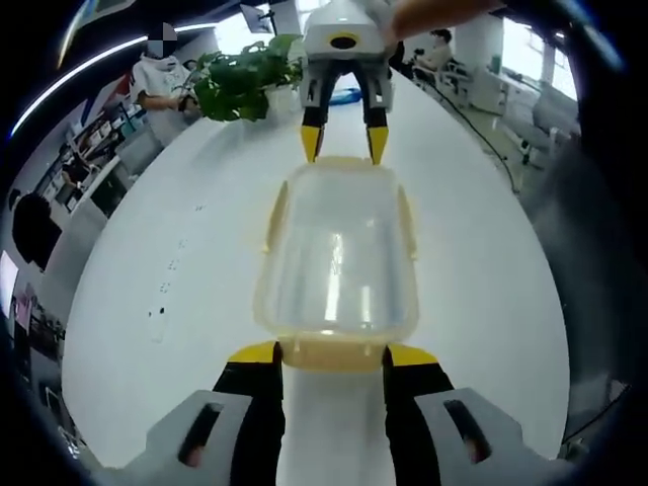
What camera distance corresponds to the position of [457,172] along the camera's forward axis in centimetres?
32.7

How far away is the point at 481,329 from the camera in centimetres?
17.7

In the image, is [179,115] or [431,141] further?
[179,115]

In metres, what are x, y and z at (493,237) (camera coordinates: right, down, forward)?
(0.233, -0.007, 0.240)

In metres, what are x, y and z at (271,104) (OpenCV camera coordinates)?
(-0.156, -0.370, 0.475)

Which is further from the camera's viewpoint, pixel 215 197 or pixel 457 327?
pixel 215 197

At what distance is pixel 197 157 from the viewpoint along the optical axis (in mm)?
528

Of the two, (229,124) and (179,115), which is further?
(179,115)

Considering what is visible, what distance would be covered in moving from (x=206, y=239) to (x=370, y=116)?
0.980 feet

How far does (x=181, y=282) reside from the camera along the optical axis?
0.265 metres

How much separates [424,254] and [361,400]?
0.588 ft

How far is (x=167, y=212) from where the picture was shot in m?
0.385

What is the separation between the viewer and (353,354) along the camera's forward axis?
0.105 m

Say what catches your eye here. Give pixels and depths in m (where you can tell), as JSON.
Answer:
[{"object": "clear plastic container", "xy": [338, 253]}, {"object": "white table", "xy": [182, 253], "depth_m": 0.300}, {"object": "potted plant", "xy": [243, 81], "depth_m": 0.381}, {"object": "person", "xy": [162, 86]}]

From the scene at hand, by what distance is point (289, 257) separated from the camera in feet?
0.764

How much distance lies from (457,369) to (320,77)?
13.14 inches

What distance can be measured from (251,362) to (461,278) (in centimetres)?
23.4

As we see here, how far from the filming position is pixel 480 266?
22.0 centimetres
